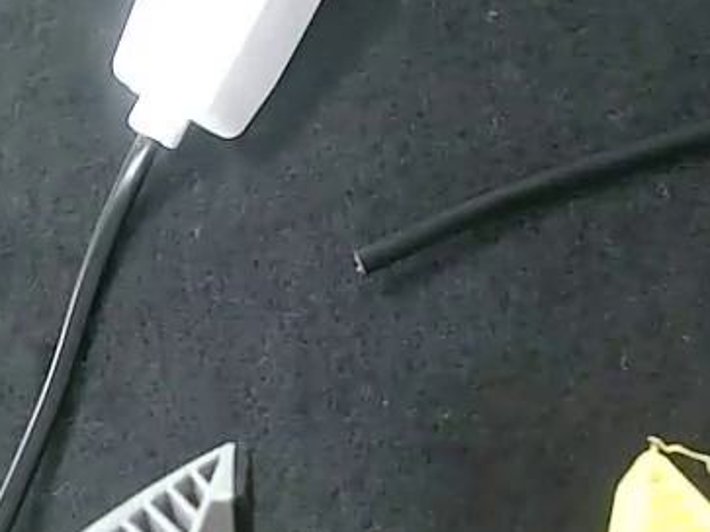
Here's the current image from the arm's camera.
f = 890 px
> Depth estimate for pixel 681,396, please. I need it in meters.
0.152 meters
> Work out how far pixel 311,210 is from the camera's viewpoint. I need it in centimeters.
18.4 centimeters
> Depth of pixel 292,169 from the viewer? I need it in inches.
7.4 inches
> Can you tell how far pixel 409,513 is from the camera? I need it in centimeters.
15.7 centimeters
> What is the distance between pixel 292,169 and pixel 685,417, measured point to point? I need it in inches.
3.5 inches
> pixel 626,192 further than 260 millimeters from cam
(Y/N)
N
